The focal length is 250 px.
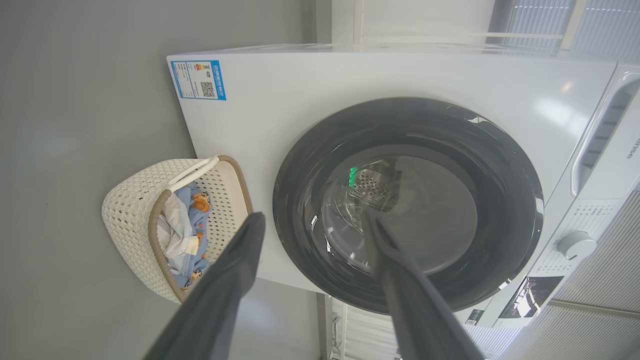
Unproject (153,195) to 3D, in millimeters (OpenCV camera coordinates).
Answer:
(-237, 30, 354)

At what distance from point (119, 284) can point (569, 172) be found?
2.429ft

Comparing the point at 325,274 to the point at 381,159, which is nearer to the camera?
the point at 381,159

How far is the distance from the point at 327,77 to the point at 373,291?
447 millimetres

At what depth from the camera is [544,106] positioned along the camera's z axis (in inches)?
12.70

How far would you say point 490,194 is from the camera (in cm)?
39.2

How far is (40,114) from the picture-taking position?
11.09 inches

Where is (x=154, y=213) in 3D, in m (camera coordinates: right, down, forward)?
(-0.223, 0.052, 0.336)

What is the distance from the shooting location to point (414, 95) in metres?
0.36

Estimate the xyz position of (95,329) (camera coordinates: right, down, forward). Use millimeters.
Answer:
(-348, 241, 371)

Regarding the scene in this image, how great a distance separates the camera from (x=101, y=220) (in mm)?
369

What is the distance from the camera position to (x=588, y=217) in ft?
1.29

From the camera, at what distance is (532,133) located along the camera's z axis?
0.34 m

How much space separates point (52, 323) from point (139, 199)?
0.20 meters

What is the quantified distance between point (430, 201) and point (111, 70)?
1.901ft

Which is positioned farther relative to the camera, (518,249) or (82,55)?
(518,249)

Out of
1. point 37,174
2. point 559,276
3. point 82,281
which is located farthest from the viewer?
point 559,276

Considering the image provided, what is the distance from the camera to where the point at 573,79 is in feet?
0.97

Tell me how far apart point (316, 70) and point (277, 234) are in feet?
1.09

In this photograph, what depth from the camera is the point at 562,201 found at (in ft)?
1.27

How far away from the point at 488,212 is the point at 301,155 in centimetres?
33.0

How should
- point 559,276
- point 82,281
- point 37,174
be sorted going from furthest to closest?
point 559,276 → point 82,281 → point 37,174

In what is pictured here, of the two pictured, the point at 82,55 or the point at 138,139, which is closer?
the point at 82,55
